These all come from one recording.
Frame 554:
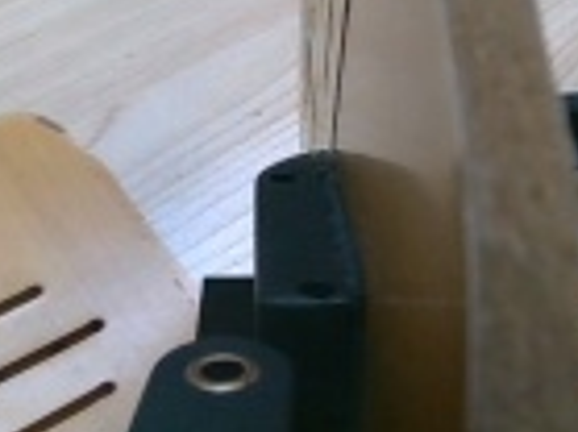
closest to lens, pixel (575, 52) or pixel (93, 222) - Pixel (93, 222)
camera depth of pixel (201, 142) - 26.1 centimetres
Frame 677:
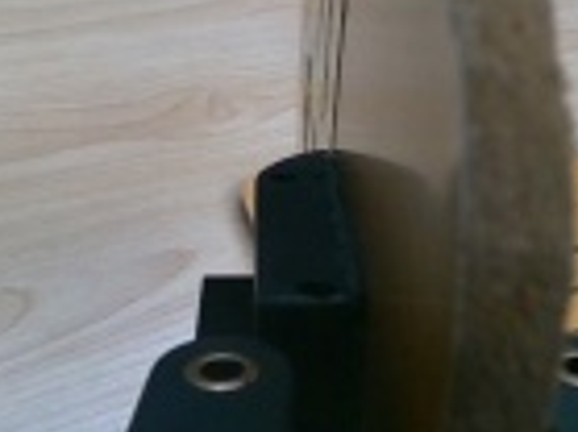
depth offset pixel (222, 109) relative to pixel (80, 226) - 4.8 centimetres
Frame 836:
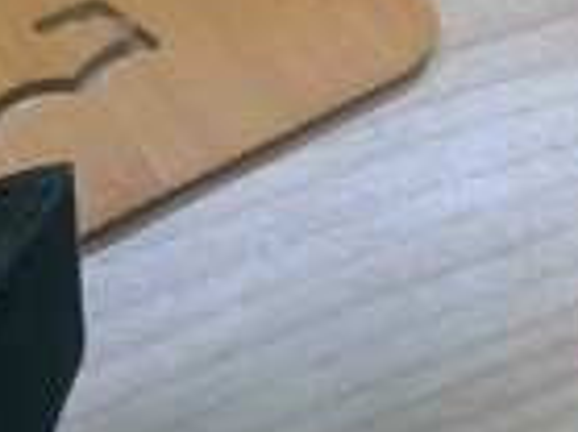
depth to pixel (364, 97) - 15.1 centimetres
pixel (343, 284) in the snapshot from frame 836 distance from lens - 13.5 centimetres
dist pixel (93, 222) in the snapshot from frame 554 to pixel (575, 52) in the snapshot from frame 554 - 19.5 centimetres
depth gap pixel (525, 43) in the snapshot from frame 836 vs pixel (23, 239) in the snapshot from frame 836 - 8.1 centimetres
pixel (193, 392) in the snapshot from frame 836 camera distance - 12.5 centimetres
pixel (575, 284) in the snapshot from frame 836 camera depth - 14.0 centimetres
